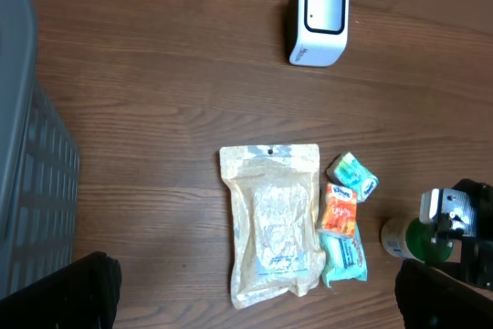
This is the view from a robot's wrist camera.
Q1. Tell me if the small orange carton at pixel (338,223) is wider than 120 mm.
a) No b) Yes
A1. a)

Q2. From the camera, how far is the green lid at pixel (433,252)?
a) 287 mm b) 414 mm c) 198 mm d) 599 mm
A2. b)

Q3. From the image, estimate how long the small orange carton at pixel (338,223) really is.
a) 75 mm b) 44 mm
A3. a)

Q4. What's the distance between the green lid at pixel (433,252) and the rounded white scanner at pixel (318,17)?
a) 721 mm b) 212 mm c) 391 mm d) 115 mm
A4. c)

